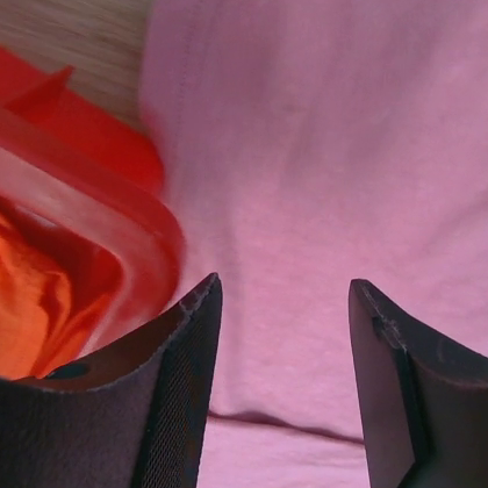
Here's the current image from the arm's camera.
**Determine whether the cloth at (422, 122) is positioned to the right of the gripper in the frame. (Y/N)**
Y

**How far does the hand need to go straight ahead to be even with the cloth at (422, 122)?**
6.2 cm

